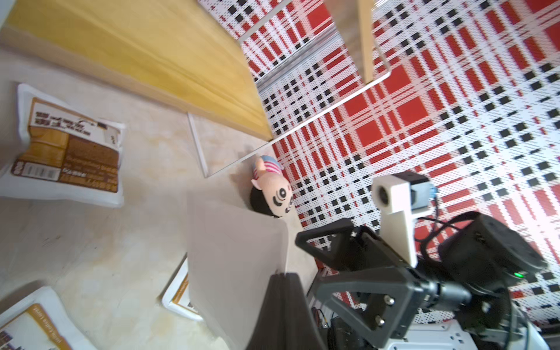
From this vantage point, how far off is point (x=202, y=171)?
Roughly 397 mm.
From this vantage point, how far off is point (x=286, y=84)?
Roughly 814 mm.
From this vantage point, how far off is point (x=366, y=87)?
Roughly 285 mm.
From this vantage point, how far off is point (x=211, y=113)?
Roughly 212 mm.
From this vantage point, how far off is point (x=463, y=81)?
Roughly 588 mm.
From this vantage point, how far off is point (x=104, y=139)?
Roughly 241 mm.
